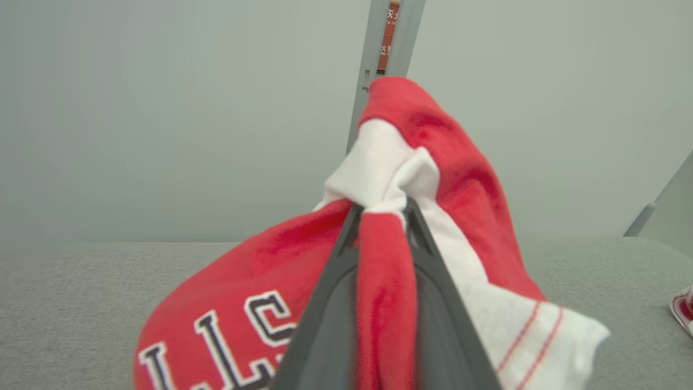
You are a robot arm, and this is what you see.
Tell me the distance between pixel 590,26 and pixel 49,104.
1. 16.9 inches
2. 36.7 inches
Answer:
2
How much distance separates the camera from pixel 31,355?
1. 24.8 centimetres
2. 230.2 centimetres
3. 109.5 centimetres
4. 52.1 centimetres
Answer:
1
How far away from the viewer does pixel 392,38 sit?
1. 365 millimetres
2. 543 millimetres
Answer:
2
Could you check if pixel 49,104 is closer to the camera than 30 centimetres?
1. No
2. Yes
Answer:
1
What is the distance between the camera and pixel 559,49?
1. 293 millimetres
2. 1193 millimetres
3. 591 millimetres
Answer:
3
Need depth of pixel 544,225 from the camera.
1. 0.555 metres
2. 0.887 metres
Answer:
2
